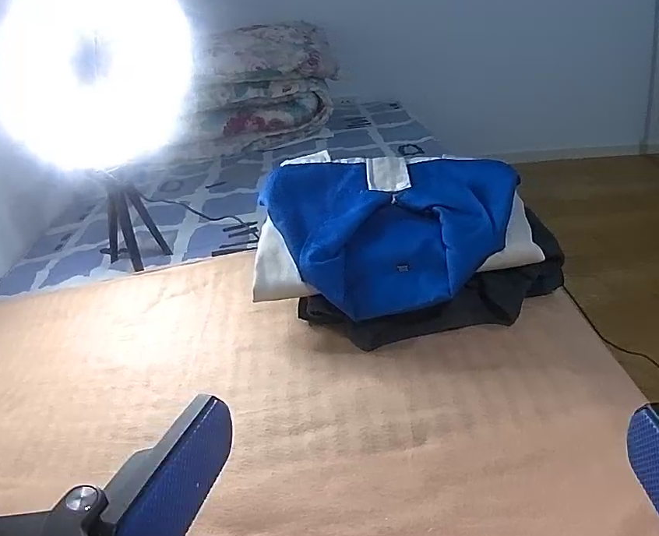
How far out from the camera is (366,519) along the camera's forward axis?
0.347 meters

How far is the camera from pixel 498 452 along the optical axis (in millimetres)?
382

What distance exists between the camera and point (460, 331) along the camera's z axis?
0.529 m

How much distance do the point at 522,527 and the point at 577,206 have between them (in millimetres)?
1474

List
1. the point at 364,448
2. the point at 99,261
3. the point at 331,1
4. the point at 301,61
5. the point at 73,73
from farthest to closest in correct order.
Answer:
the point at 331,1 → the point at 301,61 → the point at 99,261 → the point at 73,73 → the point at 364,448

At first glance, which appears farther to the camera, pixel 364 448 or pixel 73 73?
pixel 73 73

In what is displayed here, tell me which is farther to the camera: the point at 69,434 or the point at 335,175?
the point at 335,175

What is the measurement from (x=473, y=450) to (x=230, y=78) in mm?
1056

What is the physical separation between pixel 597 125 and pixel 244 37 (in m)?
1.622

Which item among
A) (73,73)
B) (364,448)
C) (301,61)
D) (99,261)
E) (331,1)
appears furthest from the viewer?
(331,1)

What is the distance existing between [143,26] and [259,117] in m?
0.597

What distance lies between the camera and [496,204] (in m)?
0.572

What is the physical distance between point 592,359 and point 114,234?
751 millimetres

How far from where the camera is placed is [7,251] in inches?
35.14

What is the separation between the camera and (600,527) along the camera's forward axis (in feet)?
0.949

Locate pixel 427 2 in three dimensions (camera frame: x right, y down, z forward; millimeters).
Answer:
(331, -995, 1581)

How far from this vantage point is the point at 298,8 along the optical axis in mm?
1569

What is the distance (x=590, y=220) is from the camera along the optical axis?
4.683 ft

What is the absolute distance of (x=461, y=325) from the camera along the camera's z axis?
1.736 feet

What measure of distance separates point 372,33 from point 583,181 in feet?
3.325

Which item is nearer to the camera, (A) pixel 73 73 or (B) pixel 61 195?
(A) pixel 73 73

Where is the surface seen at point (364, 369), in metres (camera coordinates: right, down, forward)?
(0.035, 0.108, 0.503)

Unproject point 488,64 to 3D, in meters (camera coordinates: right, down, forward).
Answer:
(0.612, -0.818, 1.720)
